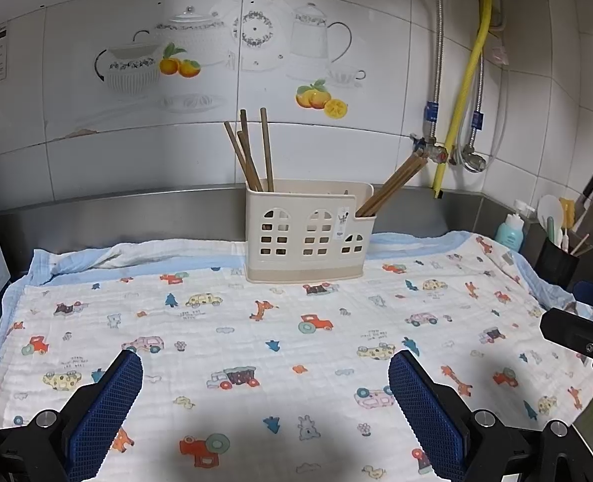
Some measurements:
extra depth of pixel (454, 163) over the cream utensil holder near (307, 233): 8.6 inches
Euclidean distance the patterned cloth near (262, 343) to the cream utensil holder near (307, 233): 6.6 inches
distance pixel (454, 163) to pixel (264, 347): 23.9 inches
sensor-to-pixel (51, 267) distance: 15.6 inches
